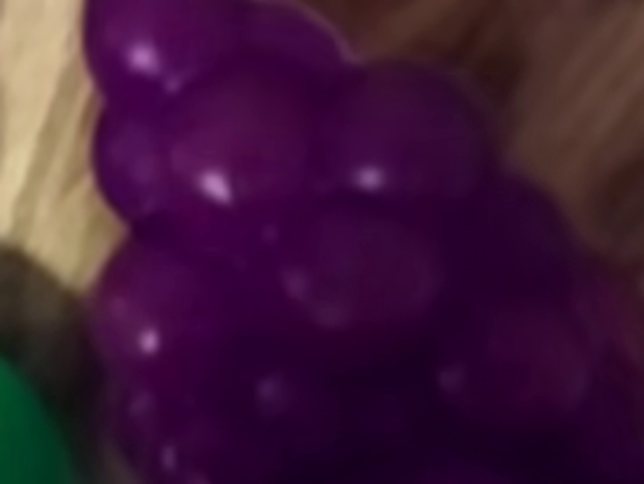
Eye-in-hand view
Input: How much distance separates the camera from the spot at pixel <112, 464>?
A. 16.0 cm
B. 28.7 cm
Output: A.
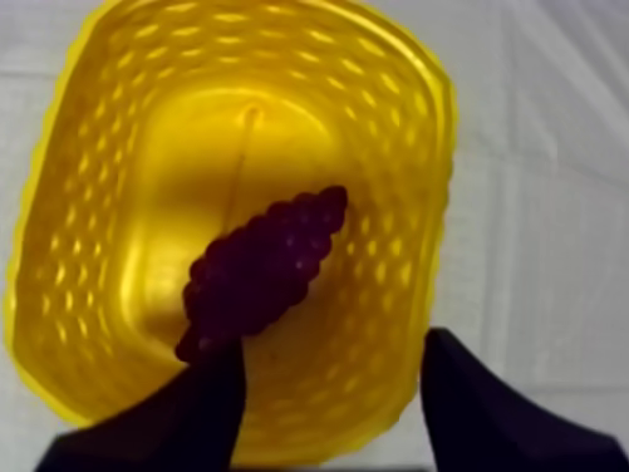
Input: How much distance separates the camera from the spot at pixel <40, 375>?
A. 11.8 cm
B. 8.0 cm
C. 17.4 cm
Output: C.
